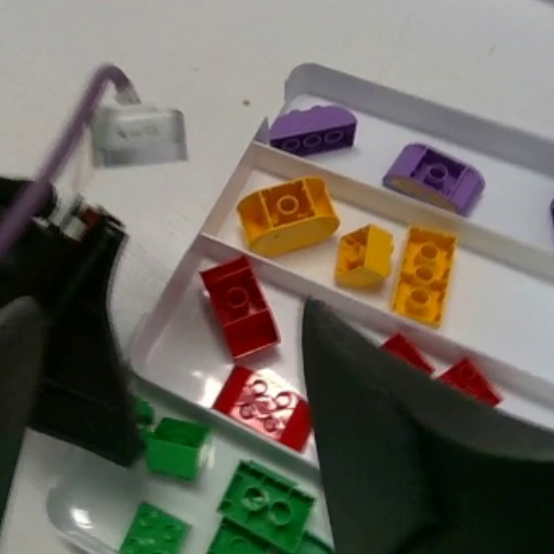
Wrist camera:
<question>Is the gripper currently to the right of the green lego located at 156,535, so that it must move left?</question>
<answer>yes</answer>
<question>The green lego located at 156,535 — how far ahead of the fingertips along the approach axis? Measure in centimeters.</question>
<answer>1.6 centimeters</answer>
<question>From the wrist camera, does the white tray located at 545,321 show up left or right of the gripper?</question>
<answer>right</answer>
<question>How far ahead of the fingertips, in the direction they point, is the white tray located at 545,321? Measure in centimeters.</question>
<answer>13.4 centimeters</answer>
